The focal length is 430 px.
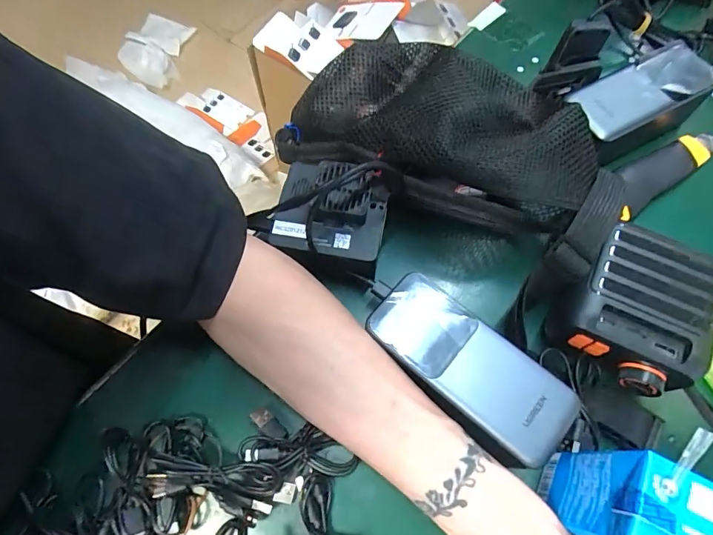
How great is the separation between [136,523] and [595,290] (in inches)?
12.40

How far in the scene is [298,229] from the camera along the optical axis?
305 millimetres

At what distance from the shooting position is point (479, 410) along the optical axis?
257 mm

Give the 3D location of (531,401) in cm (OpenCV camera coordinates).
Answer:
(10.3, 7.8, 25.4)

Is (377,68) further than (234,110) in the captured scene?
No

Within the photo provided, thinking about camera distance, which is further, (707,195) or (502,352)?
(707,195)

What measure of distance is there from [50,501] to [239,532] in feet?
0.373

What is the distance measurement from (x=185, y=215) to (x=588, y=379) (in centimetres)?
28.8

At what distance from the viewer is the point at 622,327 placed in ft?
0.887

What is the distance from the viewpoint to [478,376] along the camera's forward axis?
0.867 ft

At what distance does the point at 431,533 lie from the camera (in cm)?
28.0

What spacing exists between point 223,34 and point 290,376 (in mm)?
1497

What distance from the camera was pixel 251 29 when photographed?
4.715 ft

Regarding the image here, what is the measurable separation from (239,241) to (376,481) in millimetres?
184

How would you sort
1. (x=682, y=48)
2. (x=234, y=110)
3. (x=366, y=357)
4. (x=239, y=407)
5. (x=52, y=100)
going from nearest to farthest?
(x=52, y=100), (x=366, y=357), (x=239, y=407), (x=682, y=48), (x=234, y=110)

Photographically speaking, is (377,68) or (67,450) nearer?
(67,450)

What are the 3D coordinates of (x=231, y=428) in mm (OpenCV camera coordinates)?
(-86, 111, 300)

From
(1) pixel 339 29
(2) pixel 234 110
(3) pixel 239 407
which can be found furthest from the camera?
(2) pixel 234 110

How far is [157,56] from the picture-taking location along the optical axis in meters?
1.329

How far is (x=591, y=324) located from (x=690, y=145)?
0.212 meters

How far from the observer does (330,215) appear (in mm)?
318

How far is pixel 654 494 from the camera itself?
0.602 feet

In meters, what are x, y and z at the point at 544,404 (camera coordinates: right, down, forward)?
(0.109, 0.080, 0.253)
